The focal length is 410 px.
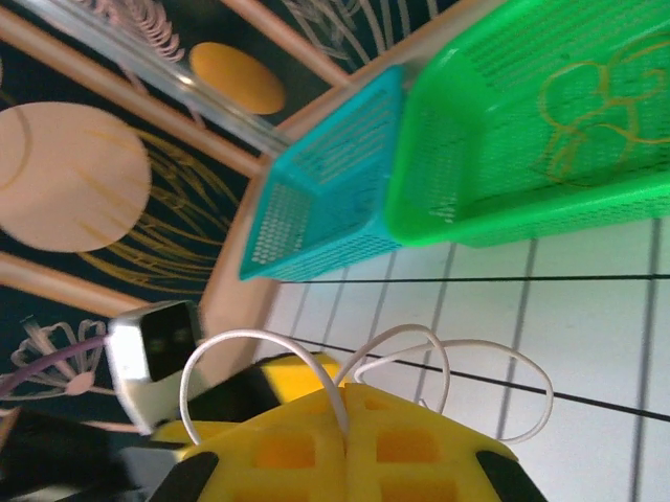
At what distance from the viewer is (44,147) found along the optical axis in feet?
2.186

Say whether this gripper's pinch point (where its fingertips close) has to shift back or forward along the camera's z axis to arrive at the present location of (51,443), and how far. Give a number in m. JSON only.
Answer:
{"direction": "forward", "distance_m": 0.148}

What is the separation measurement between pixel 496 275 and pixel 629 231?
12.1 centimetres

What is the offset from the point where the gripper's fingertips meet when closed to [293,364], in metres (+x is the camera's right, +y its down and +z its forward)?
(-0.028, 0.034, 0.167)

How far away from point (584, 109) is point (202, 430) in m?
0.441

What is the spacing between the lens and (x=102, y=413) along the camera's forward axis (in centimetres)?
69.1

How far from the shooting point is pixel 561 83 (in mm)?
442

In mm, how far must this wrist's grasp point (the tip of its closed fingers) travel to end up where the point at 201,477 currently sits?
41

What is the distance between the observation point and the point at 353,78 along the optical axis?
651 mm

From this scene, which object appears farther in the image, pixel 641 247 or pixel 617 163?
pixel 617 163

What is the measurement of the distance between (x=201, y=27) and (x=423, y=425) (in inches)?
28.65

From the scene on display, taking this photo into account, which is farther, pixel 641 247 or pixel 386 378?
pixel 386 378

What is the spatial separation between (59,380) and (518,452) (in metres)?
0.680

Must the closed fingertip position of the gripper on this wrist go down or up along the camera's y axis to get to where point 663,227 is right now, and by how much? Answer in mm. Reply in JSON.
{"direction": "up", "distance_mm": 56}

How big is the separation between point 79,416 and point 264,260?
39.6 centimetres

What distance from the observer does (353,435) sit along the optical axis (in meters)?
0.068

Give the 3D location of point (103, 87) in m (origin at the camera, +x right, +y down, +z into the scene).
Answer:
(-0.406, -0.295, 0.717)

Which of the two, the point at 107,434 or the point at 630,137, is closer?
the point at 107,434

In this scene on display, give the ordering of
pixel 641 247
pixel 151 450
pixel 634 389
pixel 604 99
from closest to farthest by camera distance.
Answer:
pixel 151 450, pixel 634 389, pixel 641 247, pixel 604 99

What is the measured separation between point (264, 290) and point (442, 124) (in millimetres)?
515

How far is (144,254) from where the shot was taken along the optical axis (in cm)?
74.4

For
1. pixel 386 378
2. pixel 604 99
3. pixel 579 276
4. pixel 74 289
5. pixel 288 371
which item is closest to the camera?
pixel 288 371

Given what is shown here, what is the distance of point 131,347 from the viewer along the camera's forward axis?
9.19 inches

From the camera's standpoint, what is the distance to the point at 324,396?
0.274 ft

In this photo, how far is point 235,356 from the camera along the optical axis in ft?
2.696

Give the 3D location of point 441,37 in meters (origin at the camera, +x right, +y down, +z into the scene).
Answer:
(0.135, -0.277, 0.521)

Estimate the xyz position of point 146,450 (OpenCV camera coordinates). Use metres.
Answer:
(-0.084, 0.087, 0.182)
